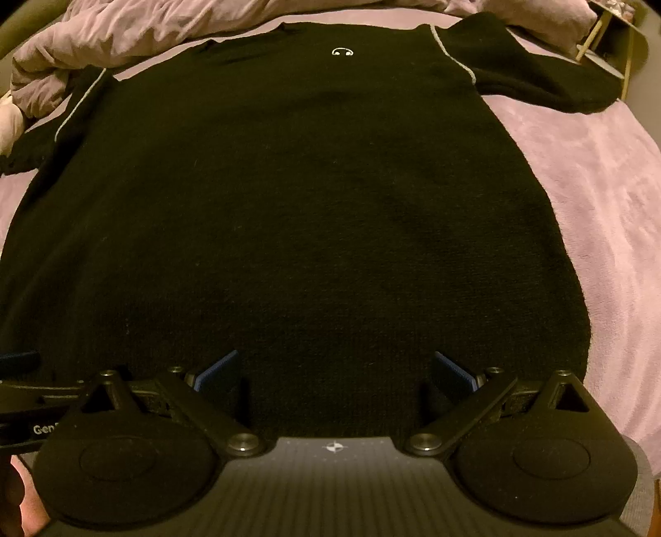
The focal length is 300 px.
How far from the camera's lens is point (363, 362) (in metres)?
0.153

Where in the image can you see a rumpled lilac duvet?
(144,37)

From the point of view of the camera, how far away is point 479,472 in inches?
1.74

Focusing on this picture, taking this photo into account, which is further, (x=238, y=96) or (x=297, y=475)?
(x=238, y=96)

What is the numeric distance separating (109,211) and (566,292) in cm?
35.2

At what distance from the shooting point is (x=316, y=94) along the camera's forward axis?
0.249 meters

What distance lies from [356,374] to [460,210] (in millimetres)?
120

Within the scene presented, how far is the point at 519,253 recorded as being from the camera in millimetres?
170

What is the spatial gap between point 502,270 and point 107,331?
10.27 inches

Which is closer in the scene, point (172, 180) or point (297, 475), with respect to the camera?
point (297, 475)

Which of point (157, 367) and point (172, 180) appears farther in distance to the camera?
point (172, 180)

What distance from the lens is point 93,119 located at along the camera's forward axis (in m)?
0.308

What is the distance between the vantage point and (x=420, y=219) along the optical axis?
183 millimetres

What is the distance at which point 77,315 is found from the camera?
17.4 centimetres

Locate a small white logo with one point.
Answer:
[342,51]

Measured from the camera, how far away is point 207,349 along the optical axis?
160 mm

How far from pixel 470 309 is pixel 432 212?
0.212 ft

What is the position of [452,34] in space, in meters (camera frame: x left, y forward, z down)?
(-0.156, 0.296, -0.328)

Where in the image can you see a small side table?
[611,37]

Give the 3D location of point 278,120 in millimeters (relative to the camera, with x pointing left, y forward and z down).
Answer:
(49, 234, -134)
